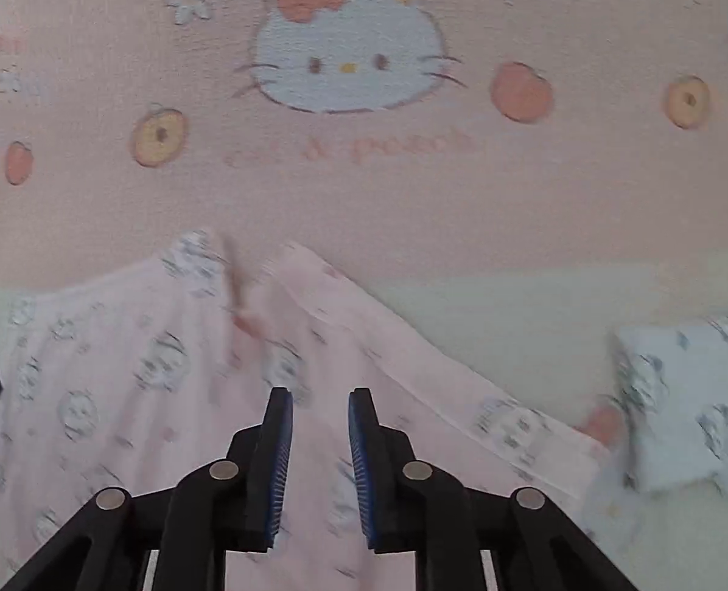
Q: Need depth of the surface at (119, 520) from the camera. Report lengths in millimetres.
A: roughly 55 millimetres
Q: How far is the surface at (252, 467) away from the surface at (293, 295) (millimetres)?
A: roughly 196 millimetres
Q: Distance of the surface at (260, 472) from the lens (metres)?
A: roughly 0.078 metres
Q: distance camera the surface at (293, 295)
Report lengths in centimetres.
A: roughly 27.0 centimetres
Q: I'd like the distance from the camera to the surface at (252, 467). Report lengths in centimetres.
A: roughly 8.0 centimetres
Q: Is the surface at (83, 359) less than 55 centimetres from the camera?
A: yes
